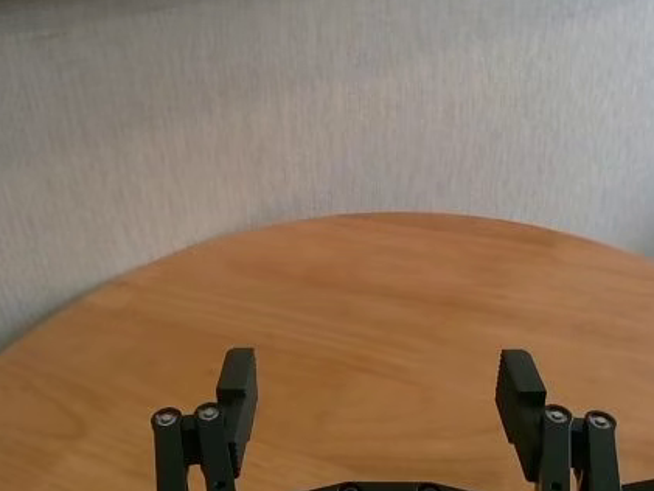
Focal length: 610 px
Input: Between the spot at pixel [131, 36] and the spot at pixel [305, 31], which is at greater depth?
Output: The spot at pixel [305, 31].
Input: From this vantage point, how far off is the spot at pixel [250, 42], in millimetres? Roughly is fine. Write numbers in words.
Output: Five hundred twenty-three millimetres.
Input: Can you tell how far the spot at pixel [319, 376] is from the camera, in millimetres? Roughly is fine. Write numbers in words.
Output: Four hundred nine millimetres.
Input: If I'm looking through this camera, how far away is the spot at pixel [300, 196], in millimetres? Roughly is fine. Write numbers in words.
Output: Six hundred twenty-seven millimetres.
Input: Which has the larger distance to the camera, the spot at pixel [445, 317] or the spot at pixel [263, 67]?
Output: The spot at pixel [263, 67].
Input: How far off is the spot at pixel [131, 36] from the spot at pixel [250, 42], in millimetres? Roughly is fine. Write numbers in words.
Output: One hundred seven millimetres.
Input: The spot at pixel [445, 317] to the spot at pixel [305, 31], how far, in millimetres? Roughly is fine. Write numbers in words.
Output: Two hundred ninety millimetres.
